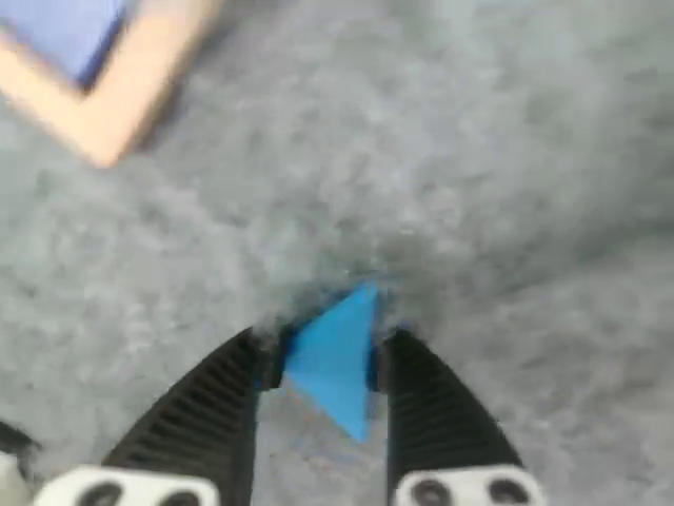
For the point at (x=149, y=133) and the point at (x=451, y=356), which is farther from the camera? the point at (x=451, y=356)
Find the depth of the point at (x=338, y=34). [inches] 3.4 in
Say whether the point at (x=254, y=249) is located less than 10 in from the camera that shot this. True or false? true
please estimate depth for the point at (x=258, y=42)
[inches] 3.5 in
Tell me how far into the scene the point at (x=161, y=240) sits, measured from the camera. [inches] 4.4 in
